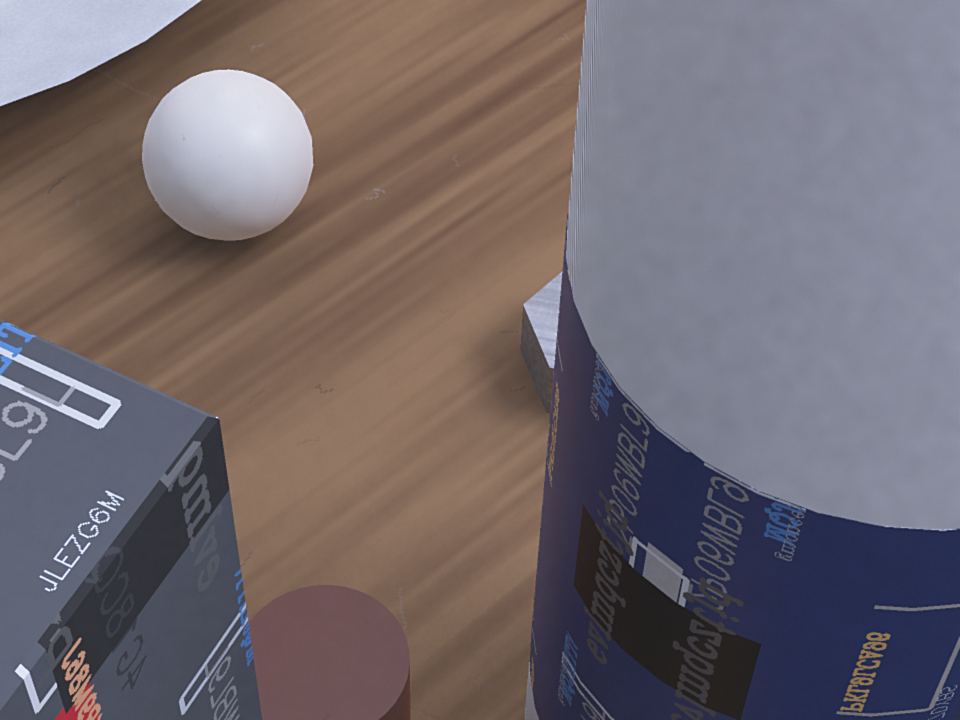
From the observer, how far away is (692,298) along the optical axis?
22.6 centimetres

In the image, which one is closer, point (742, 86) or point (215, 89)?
point (742, 86)

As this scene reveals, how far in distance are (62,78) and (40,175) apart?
0.03m

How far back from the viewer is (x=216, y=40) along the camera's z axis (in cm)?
51.2

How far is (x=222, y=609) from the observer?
215 millimetres

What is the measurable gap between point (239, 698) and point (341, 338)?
0.22m

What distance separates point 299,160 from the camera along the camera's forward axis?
0.45 metres

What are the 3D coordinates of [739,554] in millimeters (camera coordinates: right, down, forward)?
(34, 25, 254)

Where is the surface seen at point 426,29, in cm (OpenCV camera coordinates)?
(-1.4, -8.7, 51.6)

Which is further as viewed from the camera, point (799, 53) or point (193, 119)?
point (193, 119)

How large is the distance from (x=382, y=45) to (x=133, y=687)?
0.33 meters

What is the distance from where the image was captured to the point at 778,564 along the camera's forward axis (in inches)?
9.93

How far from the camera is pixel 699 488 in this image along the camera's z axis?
0.25 meters

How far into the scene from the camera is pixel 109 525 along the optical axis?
18.4cm

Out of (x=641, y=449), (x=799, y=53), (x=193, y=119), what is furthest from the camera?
(x=193, y=119)

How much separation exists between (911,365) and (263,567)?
0.736 ft

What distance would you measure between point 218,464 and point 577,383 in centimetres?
8.1

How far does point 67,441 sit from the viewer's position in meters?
0.19

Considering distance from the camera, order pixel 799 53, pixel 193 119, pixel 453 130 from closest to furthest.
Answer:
pixel 799 53 < pixel 193 119 < pixel 453 130

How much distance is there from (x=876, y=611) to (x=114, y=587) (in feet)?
0.37

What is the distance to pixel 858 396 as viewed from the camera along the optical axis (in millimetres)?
221

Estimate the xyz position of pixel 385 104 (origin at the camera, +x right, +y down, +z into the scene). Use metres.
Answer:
(-0.024, -0.065, 0.499)

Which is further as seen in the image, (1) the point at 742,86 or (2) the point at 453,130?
(2) the point at 453,130
